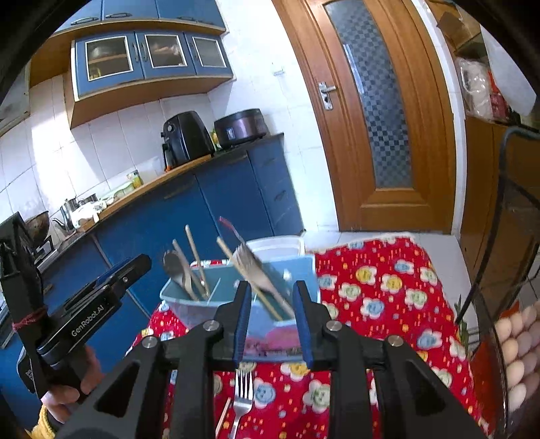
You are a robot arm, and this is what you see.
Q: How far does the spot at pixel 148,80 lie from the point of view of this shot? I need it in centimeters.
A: The camera is 67.8 cm from the spot at pixel 148,80.
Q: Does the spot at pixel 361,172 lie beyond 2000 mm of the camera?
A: no
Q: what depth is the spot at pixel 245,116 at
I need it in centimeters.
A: It's 106.6 cm away.
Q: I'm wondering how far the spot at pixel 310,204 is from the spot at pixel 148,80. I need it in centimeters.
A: approx 134.9 cm
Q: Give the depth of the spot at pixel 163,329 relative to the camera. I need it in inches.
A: That's 14.3 in.
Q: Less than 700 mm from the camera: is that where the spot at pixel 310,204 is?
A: no
